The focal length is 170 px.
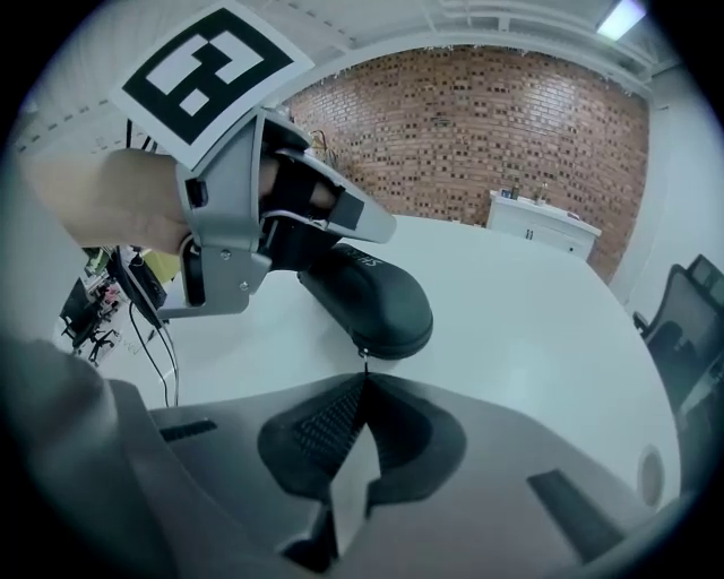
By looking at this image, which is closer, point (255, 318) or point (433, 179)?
point (255, 318)

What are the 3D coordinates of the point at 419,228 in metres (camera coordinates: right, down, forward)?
(0.135, -0.152, 0.401)

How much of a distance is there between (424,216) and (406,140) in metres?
0.907

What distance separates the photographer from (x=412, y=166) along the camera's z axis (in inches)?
65.52

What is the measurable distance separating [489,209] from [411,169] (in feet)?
3.195

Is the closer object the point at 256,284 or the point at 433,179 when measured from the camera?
the point at 256,284

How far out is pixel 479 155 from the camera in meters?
1.248

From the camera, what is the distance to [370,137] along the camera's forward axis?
5.496 feet

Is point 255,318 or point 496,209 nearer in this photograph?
point 255,318

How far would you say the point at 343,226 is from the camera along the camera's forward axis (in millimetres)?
122

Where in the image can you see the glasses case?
(379,300)

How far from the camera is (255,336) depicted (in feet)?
0.563

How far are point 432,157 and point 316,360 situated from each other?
2.156m

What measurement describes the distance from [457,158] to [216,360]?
2196mm

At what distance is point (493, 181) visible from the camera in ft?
4.294

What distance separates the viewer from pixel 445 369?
128mm

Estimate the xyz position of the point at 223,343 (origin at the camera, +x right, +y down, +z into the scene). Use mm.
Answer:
(-165, 62, 161)

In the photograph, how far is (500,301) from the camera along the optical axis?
0.599 ft
